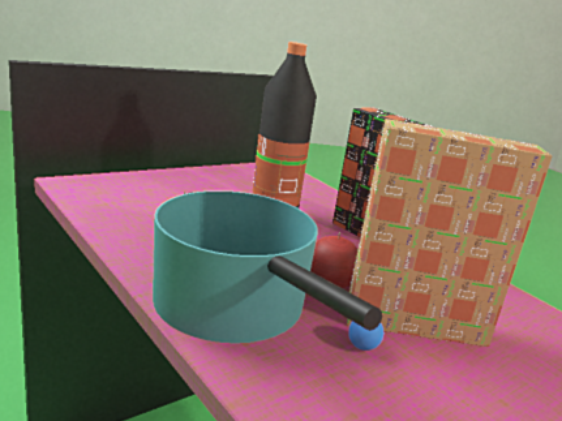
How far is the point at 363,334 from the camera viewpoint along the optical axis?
631 millimetres

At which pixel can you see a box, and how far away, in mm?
(445, 230), 638 mm

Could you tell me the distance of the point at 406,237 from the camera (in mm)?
647

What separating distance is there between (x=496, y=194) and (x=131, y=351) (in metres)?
1.083

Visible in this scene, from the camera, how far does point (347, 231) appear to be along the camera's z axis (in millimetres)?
991

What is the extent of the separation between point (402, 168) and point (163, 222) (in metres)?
0.309

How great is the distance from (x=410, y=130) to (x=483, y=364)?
0.306 m

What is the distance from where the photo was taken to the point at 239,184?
114.6 cm

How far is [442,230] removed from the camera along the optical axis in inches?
25.13

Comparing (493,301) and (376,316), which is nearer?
(376,316)

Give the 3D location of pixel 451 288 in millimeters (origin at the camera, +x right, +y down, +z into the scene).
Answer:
(215, 99, 665)

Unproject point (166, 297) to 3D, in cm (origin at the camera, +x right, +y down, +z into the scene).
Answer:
(-13.3, 10.2, 64.7)

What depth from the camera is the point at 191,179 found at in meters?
1.136

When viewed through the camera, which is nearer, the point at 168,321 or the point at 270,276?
the point at 270,276

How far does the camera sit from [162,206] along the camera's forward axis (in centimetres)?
69.4

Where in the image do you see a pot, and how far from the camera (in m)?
[240, 283], 0.605 m

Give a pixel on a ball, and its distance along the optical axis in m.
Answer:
(364, 336), 0.631 m

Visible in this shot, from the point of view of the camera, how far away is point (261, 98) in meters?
1.349

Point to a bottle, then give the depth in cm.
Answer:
(286,129), 89.3 cm

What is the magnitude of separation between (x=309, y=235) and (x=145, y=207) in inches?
14.71
